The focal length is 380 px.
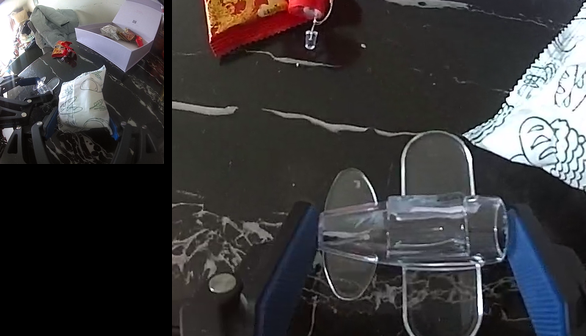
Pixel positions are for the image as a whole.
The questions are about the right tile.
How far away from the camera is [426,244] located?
0.106m

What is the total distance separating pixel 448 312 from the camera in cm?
11.9

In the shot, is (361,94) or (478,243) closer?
(478,243)

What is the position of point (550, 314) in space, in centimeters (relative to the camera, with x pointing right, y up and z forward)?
(3.9, -3.6, 7.7)

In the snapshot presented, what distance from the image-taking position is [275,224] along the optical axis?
13.2 centimetres

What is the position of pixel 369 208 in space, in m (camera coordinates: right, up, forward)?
(-0.003, -0.012, 0.113)

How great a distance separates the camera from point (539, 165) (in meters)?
0.126

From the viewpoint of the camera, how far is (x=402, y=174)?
14.2cm

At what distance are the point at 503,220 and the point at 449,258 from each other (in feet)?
0.069

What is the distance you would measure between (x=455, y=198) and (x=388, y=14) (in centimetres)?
11.4

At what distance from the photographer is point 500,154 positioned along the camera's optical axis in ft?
0.451

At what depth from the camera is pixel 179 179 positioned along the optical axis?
13.8cm

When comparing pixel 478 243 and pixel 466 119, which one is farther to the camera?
pixel 466 119

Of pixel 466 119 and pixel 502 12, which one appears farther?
pixel 502 12

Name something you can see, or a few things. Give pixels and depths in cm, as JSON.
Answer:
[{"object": "black marble table", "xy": [230, 207], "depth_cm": 13.4}]

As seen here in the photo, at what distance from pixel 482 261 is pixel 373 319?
4.0 cm

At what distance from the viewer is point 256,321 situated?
0.073 metres

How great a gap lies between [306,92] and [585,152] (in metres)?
0.114
